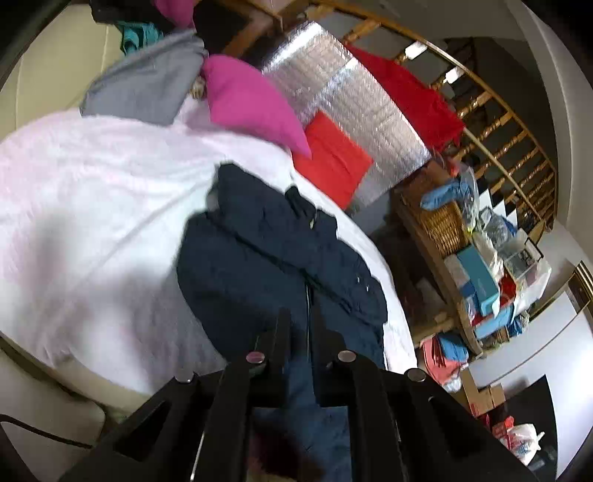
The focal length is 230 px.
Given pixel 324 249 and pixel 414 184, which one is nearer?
pixel 324 249

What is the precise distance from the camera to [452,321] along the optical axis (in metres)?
0.840

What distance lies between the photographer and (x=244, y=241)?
32.3 centimetres

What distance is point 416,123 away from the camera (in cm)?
93.7

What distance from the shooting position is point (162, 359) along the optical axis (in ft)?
0.638

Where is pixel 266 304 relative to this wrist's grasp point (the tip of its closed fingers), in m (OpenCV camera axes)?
(-0.039, 0.034, 0.169)

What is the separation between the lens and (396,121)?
0.940 meters

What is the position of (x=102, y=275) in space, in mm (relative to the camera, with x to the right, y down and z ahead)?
(-214, 24, 185)

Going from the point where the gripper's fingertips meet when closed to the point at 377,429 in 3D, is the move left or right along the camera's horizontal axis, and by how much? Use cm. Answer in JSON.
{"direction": "right", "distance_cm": 2.1}

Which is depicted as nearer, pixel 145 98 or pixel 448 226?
pixel 145 98

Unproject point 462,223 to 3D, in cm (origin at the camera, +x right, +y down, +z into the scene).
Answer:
(77.0, -14.2, 83.4)

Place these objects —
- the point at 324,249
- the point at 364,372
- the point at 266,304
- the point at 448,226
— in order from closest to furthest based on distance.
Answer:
the point at 364,372 → the point at 266,304 → the point at 324,249 → the point at 448,226

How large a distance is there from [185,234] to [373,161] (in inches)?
43.61

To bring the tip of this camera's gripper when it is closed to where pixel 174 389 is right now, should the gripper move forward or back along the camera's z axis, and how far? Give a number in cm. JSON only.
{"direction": "back", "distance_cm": 7.5}

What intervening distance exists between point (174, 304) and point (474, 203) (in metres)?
1.133

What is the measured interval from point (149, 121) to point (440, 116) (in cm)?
133.1

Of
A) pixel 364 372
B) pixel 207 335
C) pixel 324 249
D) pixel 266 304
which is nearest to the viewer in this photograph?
pixel 364 372

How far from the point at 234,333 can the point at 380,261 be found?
0.845 metres

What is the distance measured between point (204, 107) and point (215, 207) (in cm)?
36.6

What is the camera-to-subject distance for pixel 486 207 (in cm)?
109.1

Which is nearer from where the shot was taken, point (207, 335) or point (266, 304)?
point (207, 335)

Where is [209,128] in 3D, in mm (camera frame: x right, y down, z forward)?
(-235, -344, 524)

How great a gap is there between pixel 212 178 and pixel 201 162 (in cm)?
6.2

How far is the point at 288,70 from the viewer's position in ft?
2.627

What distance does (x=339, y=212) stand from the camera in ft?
3.052

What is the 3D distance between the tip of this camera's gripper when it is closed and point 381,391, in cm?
8.0

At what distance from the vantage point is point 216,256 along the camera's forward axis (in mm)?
292
